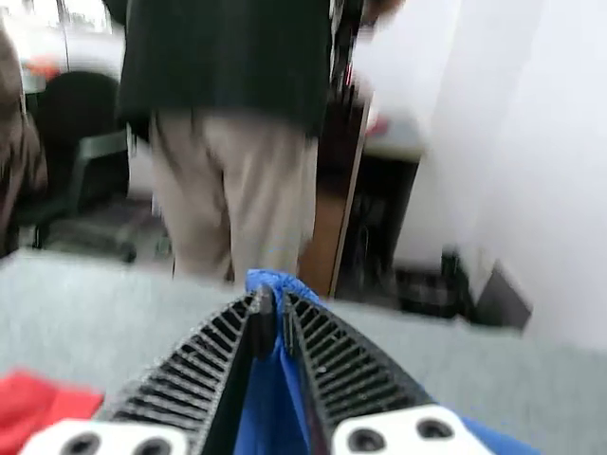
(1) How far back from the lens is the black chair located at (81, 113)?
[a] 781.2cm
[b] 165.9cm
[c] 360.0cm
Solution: [b] 165.9cm
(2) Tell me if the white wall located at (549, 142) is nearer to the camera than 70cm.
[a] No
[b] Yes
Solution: [a] No
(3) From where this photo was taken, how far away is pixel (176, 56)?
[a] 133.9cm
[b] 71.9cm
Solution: [b] 71.9cm
